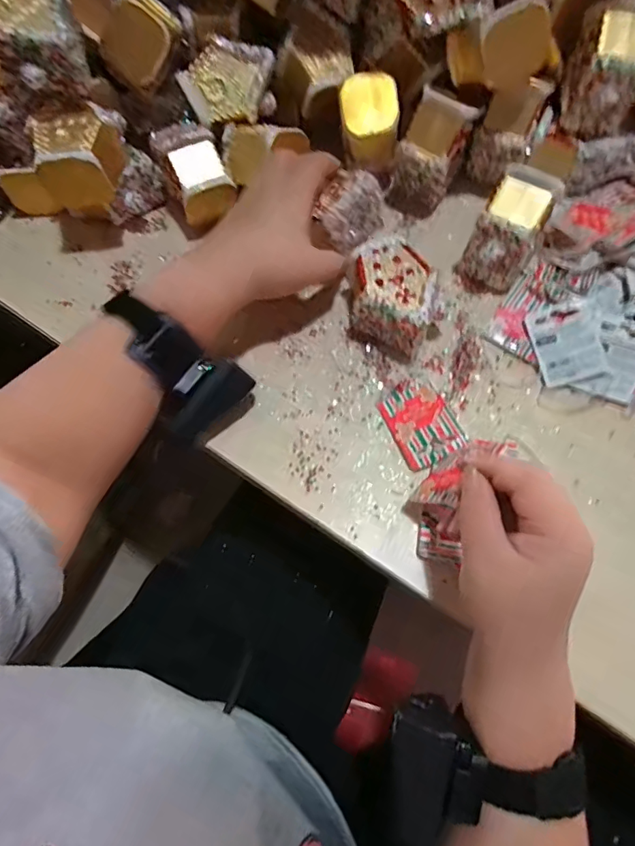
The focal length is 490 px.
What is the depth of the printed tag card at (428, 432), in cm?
35.4
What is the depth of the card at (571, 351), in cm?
36.4
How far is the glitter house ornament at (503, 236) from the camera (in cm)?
38.4
